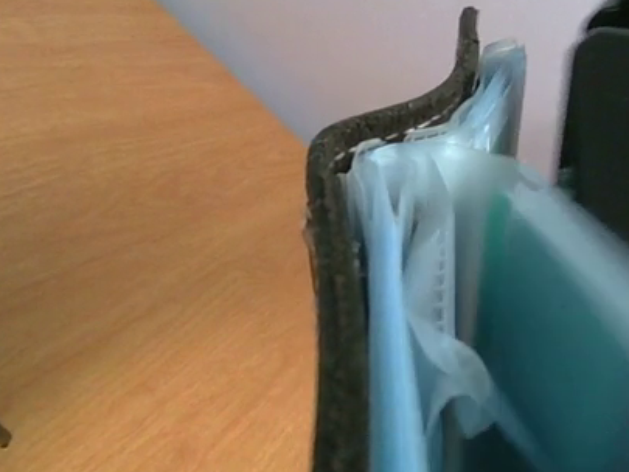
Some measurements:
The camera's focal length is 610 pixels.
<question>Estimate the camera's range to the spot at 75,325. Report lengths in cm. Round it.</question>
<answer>~45 centimeters.</answer>
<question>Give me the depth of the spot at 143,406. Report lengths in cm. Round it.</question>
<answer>~43 centimeters.</answer>
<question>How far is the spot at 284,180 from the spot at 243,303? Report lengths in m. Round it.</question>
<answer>~0.23 meters.</answer>
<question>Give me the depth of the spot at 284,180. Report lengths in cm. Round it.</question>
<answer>~75 centimeters.</answer>
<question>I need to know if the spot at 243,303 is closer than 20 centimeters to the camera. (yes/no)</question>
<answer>No.</answer>
